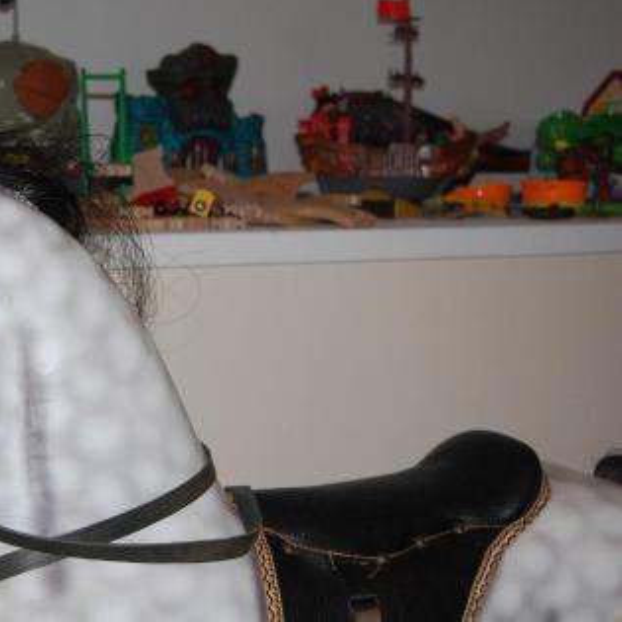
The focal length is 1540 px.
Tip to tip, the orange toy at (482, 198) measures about 0.4ft.
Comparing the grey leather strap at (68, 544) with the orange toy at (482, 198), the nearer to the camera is the grey leather strap.
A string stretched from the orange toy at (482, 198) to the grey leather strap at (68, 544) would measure 4.4ft.
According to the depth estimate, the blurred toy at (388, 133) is 8.7ft from the camera.
